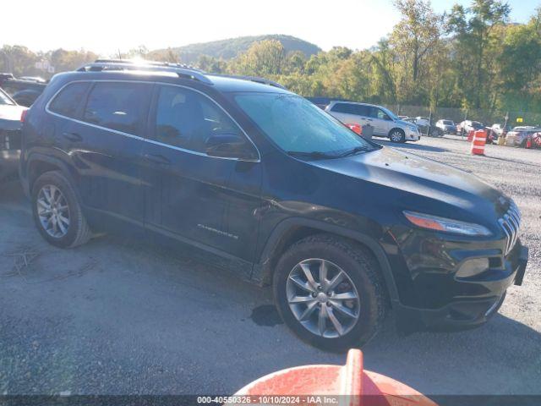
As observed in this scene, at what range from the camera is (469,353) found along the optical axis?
3.25 m

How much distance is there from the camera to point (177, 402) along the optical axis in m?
2.56

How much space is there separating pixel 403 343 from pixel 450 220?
1081mm

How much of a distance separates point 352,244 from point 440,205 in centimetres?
61

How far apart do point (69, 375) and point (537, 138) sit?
26858 millimetres

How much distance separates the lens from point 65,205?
4.56 m

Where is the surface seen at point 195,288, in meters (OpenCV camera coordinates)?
(-0.66, 0.75, 3.96)

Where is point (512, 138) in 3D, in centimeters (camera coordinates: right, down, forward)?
(1356, -362, 2531)

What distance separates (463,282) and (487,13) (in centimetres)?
5341

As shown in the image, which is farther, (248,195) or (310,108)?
(310,108)

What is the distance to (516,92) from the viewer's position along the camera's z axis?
162ft

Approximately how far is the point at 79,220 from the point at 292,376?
3.65 metres

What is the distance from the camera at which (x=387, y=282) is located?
288 cm

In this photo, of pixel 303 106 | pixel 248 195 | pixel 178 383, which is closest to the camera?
pixel 178 383

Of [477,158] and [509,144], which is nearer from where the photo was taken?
[477,158]

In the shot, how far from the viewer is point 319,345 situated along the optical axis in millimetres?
3135

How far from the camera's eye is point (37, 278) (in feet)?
13.2

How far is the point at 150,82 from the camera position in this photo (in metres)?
3.98

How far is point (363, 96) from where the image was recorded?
59656 millimetres

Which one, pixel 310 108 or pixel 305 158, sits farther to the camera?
pixel 310 108

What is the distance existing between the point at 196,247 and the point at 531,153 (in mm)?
20950

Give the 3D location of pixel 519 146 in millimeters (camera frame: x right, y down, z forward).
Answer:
(13843, -3126, 25141)

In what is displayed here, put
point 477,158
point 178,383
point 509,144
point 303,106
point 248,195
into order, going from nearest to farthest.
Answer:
point 178,383, point 248,195, point 303,106, point 477,158, point 509,144
